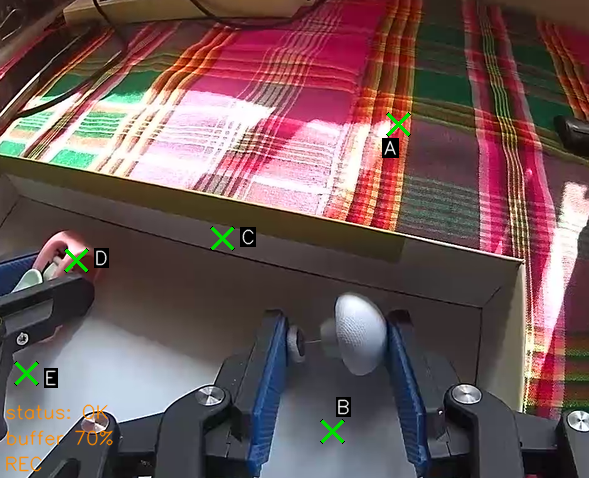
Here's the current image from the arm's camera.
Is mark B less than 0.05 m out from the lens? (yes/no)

No.

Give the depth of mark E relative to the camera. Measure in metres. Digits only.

0.125

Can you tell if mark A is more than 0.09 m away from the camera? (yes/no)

Yes.

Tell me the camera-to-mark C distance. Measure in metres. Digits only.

0.139

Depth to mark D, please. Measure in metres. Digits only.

0.132

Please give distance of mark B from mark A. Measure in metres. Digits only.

0.146

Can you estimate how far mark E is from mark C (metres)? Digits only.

0.104

